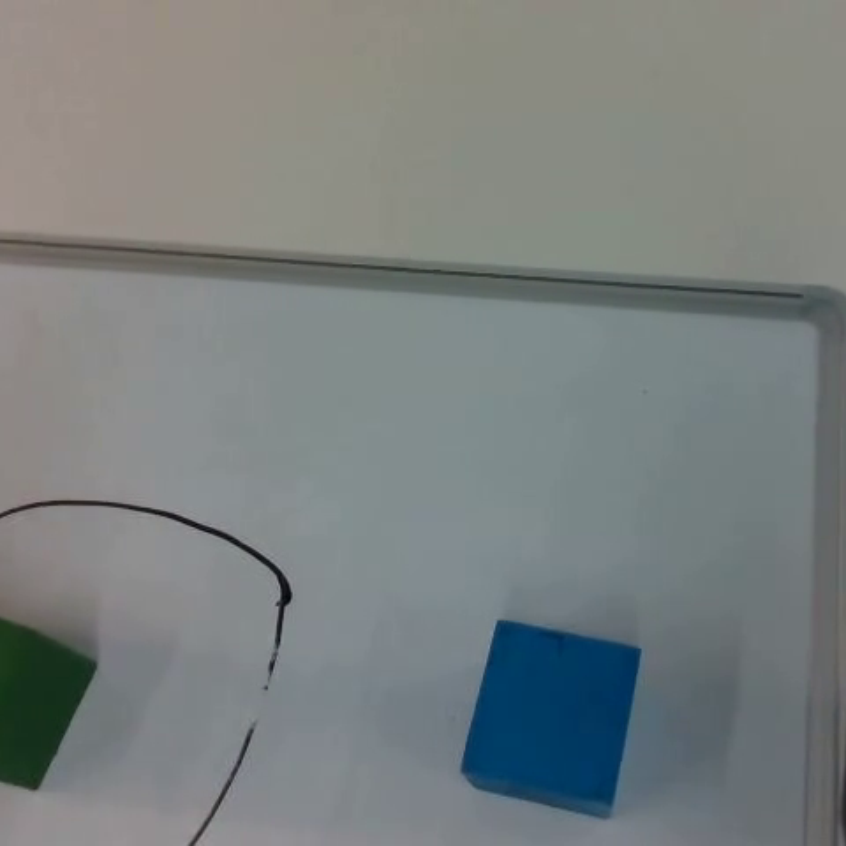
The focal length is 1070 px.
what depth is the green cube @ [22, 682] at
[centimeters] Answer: about 37.6 cm
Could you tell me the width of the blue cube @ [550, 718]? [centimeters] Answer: about 4.7 cm
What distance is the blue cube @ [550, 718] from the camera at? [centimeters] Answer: about 34.2 cm
